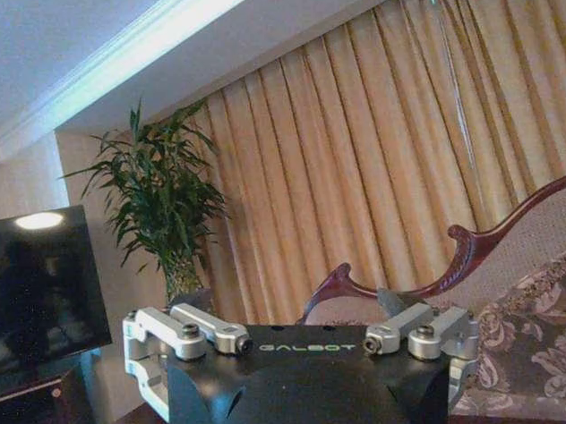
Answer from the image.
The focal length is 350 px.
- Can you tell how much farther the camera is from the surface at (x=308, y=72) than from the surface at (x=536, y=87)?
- Looks like 0.58 meters.
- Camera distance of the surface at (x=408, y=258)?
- Its depth is about 2.13 meters.
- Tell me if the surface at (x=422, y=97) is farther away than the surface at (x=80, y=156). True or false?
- False
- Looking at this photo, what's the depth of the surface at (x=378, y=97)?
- I'd estimate 2.17 meters.
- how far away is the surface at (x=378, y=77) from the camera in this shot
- The surface at (x=378, y=77) sits about 2.17 meters away.
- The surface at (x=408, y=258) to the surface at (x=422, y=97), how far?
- Around 0.96 meters.
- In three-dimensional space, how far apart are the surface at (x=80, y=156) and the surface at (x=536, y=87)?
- Estimated: 2.99 meters.
